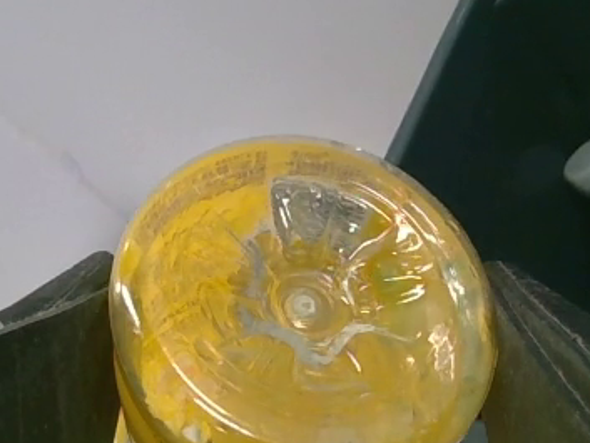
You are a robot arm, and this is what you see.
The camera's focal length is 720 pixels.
From the camera, the spot at 136,86 is more distant than the spot at 286,386 by 701 mm.
The distance separating the spot at 72,139 and the spot at 136,86 is roughly 209 mm.
In the real scene, the spot at 477,321 and the spot at 256,378 are separated by 37 mm, point to point.
For the spot at 72,139 versus the spot at 477,321, closer to the camera is the spot at 477,321.
The distance from the spot at 286,386 to the spot at 569,397 is 39 mm.
The camera sees the spot at 49,298 at a depth of 115 mm.
Along the camera's viewing axis, the spot at 256,378 is 107 mm out.
